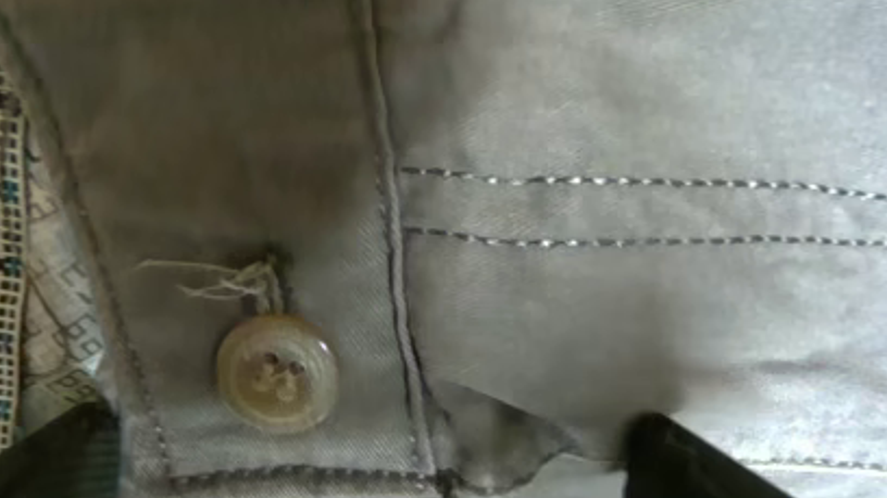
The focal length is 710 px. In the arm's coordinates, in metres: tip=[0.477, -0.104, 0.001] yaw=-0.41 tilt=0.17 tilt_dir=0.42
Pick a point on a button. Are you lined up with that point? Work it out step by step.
Button: at (279, 377)
Going straight down, the gripper lands at: (370, 440)
Offset right in the image: about -0.011 m
Offset up in the image: about 0.010 m
Image right, in the arm's axes = (cos(yaw), sin(yaw)) = (cos(-0.41), sin(-0.41)) = (0.917, -0.399)
Image up, in the arm's axes = (-sin(yaw), cos(yaw)) = (0.399, 0.917)
Move = offset right * image right + offset up * image up = -0.011 * (0.917, -0.399) + 0.010 * (0.399, 0.917) = (-0.006, 0.014) m
Target = tip + move = (0.477, -0.104) + (-0.006, 0.014) = (0.471, -0.090) m
Distance to move = sqrt((-0.006)^2 + 0.014^2) = 0.015 m
Lined up (within 0.02 m)? 0.015 < 0.02, so yes
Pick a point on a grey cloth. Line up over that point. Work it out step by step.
Grey cloth: at (594, 64)
Going straight down, the gripper lands at: (370, 440)
Offset right in the image: about 0.029 m
Offset up in the image: about 0.050 m
Image right, in the arm's axes = (cos(yaw), sin(yaw)) = (cos(-0.41), sin(-0.41)) = (0.917, -0.399)
Image up, in the arm's axes = (-sin(yaw), cos(yaw)) = (0.399, 0.917)
Move = offset right * image right + offset up * image up = 0.029 * (0.917, -0.399) + 0.050 * (0.399, 0.917) = (0.047, 0.034) m
Target = tip + move = (0.477, -0.104) + (0.047, 0.034) = (0.524, -0.070) m
Distance to move = sqrt(0.047^2 + 0.034^2) = 0.058 m
Lined up to begin with (within 0.02 m)? 0.058 >= 0.02, so no
